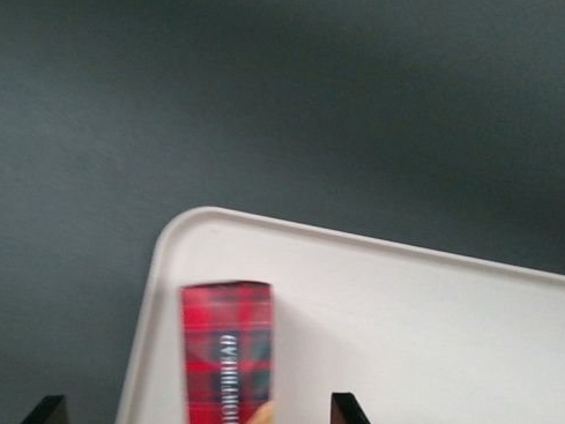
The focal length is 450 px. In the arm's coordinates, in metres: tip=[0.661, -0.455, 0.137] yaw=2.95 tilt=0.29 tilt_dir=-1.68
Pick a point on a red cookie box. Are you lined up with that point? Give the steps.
Red cookie box: pixel (228, 404)
Where the gripper would land: (202, 383)
Offset right in the image ~ 0.011 m
Offset up in the image ~ -0.009 m
Image right, in the arm's axes = (cos(yaw), sin(yaw)) = (cos(2.95), sin(2.95)) = (-0.982, 0.190)
Image up, in the arm's axes = (-sin(yaw), cos(yaw)) = (-0.190, -0.982)
Move = offset right * image right + offset up * image up = 0.011 * (-0.982, 0.190) + (-0.009) * (-0.190, -0.982) = (-0.009, 0.011) m
Goal = tip + move = (0.661, -0.455) + (-0.009, 0.011) = (0.652, -0.444) m
Length of the move = sqrt((-0.009)**2 + 0.011**2) = 0.014 m
Lined up (within 0.02 m)? 0.014 < 0.02, so yes
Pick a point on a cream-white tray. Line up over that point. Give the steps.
Cream-white tray: pixel (435, 351)
Where the gripper would land: (202, 383)
Offset right in the image ~ 0.142 m
Offset up in the image ~ 0.003 m
Image right, in the arm's axes = (cos(yaw), sin(yaw)) = (cos(2.95), sin(2.95)) = (-0.982, 0.190)
Image up, in the arm's axes = (-sin(yaw), cos(yaw)) = (-0.190, -0.982)
Move = offset right * image right + offset up * image up = 0.142 * (-0.982, 0.190) + 0.003 * (-0.190, -0.982) = (-0.140, 0.024) m
Goal = tip + move = (0.661, -0.455) + (-0.140, 0.024) = (0.521, -0.431) m
Length of the move = sqrt((-0.140)**2 + 0.024**2) = 0.142 m
Lined up to begin with (within 0.02 m)? 0.142 >= 0.02, so no
